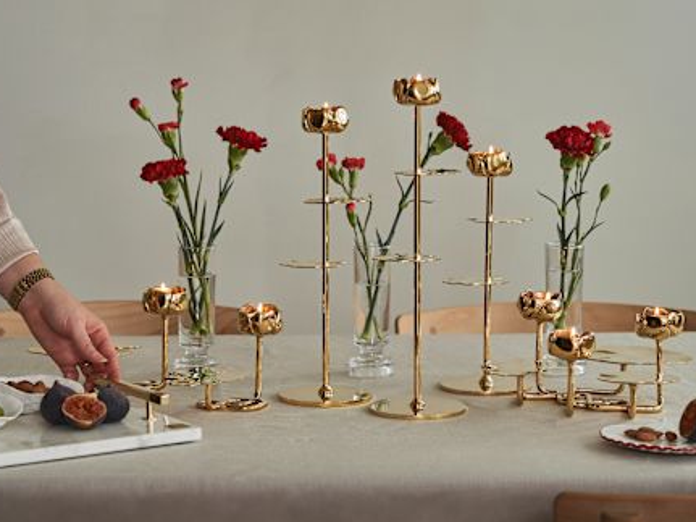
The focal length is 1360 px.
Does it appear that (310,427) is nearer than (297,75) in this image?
Yes

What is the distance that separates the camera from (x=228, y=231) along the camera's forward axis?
3.27 metres

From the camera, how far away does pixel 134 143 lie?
3.22m

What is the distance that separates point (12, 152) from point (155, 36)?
0.44 meters

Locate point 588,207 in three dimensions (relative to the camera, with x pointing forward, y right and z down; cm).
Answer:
(333, 59, -13)

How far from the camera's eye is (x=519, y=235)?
3301 mm

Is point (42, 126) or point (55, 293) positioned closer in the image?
point (55, 293)

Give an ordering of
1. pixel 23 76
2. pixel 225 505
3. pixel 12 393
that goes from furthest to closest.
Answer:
pixel 23 76, pixel 12 393, pixel 225 505

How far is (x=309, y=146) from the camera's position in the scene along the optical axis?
10.7ft

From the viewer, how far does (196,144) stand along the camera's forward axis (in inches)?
128

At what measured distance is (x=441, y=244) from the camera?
3305 mm

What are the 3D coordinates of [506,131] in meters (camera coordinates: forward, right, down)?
(3.26, 0.38, -0.31)

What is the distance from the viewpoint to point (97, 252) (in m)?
3.25

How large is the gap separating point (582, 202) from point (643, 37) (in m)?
0.42

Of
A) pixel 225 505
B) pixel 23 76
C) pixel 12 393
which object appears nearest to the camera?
pixel 225 505

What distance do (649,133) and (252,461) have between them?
2044 mm

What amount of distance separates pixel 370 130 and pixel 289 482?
1.89 metres

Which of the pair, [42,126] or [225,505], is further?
[42,126]

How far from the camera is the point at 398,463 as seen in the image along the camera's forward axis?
148 cm

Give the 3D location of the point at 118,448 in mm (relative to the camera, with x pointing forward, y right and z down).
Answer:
(1521, -257, 210)

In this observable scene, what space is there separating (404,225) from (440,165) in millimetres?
167

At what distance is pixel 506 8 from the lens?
3.22m

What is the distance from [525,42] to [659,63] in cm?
33
